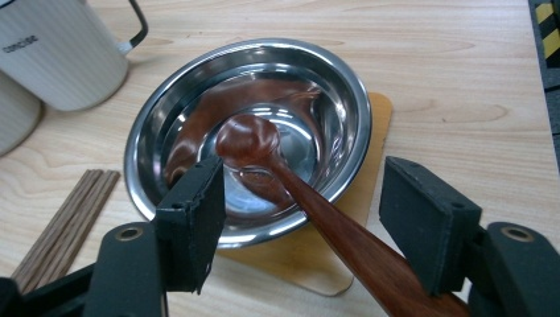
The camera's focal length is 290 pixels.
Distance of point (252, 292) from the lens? Point (252, 292) has a depth from the camera of 15.6cm.
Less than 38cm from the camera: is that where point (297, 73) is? Yep
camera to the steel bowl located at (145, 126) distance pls From the viewpoint of this photo, the steel bowl located at (145, 126) is 17.0cm away.
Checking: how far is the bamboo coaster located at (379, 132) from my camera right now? In this image, the depth of the bamboo coaster located at (379, 132) is roughly 19.0cm.
